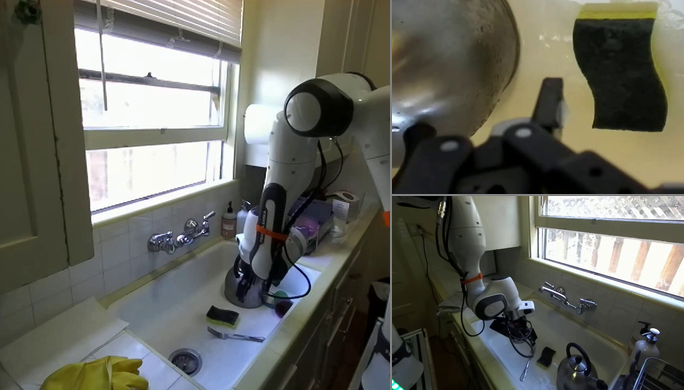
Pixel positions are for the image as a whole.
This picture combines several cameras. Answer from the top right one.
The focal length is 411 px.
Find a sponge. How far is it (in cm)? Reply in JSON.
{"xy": [619, 73], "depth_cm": 35.8}
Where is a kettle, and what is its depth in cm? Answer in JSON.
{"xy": [401, 33], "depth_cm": 28.9}
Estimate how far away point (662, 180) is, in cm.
44.5
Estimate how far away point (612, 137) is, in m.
0.430
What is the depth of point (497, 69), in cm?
34.4
